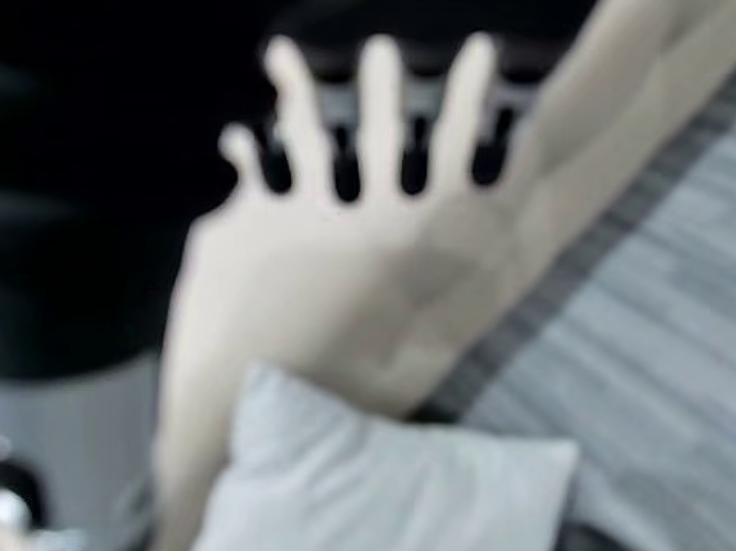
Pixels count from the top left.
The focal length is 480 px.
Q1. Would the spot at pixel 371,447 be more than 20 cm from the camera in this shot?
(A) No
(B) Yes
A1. (B) Yes

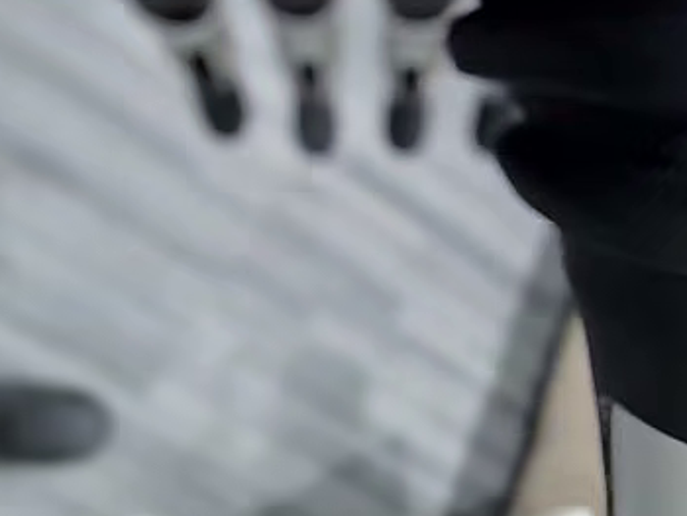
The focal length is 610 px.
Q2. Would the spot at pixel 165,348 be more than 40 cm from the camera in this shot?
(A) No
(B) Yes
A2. (B) Yes

